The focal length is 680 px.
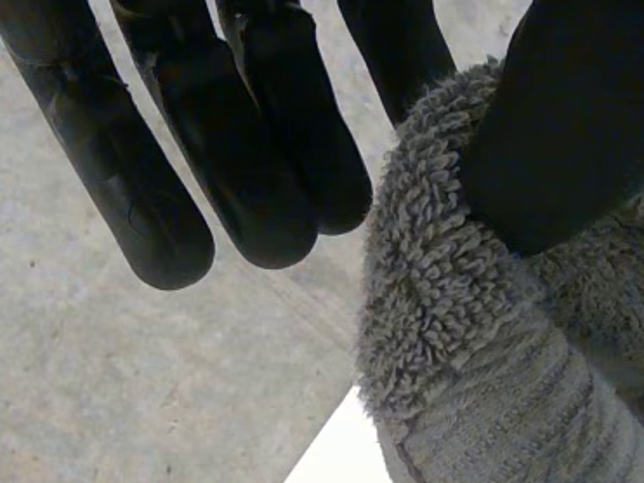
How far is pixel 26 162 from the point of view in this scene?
64.2 cm

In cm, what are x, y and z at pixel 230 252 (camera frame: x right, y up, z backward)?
(-9.2, -1.2, -68.7)

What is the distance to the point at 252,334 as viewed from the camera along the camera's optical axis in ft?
2.24

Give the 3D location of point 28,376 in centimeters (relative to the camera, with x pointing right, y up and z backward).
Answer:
(-26.4, -12.2, -61.6)

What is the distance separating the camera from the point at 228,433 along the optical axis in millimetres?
662

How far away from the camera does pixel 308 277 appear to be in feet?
2.33

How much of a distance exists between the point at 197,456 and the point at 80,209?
0.850 ft

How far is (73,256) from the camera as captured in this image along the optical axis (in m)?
0.64

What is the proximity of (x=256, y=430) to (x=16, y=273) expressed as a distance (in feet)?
0.88

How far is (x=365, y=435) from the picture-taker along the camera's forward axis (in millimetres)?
578

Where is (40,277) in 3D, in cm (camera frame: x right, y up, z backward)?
(-25.7, -3.3, -63.1)

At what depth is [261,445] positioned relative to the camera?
0.67 metres

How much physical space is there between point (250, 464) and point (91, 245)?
261mm

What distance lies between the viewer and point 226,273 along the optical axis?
0.68 metres

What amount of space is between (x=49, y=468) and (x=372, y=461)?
11.72 inches

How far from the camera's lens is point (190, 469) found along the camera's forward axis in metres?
0.65
